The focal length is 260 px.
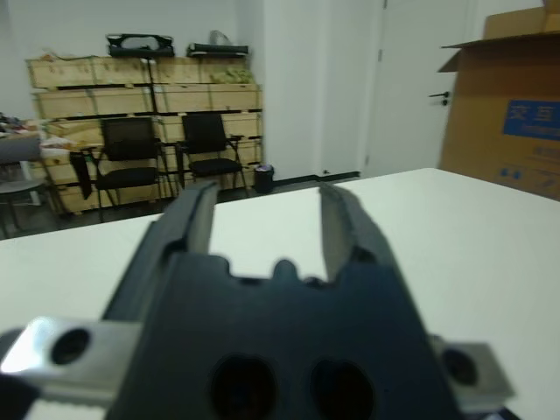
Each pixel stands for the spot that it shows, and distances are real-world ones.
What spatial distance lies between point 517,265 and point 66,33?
12.626 feet

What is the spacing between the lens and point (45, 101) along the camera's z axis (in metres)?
2.532

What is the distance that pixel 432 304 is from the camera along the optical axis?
1.073 ft

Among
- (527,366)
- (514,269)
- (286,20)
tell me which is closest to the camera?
(527,366)

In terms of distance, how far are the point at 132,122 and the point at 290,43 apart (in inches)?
76.55

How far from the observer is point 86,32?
2.667m

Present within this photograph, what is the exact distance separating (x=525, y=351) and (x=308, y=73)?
3.401 m

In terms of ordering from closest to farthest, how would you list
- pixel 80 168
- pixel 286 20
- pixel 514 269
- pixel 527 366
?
pixel 527 366 < pixel 514 269 < pixel 80 168 < pixel 286 20

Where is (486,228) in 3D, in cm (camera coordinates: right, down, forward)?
(42.6, 3.3, 49.5)

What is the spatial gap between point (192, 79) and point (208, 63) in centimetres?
26.2

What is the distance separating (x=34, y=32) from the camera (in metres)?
2.506

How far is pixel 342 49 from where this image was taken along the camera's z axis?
10.375 ft

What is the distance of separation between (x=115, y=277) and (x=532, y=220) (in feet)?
2.587

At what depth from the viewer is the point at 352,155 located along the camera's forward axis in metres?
3.754

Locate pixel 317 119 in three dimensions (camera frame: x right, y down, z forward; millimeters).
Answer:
(655, -1208, 3372)

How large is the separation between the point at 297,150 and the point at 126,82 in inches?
83.28

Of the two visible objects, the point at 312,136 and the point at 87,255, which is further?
the point at 312,136

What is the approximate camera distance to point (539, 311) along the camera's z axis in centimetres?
30.1

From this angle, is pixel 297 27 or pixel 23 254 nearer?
pixel 23 254

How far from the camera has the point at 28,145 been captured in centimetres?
224.7

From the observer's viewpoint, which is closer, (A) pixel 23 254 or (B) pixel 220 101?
(A) pixel 23 254

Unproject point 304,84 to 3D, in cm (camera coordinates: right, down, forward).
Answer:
(46.3, -155.9, 315.5)

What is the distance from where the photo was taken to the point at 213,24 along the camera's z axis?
10.070ft
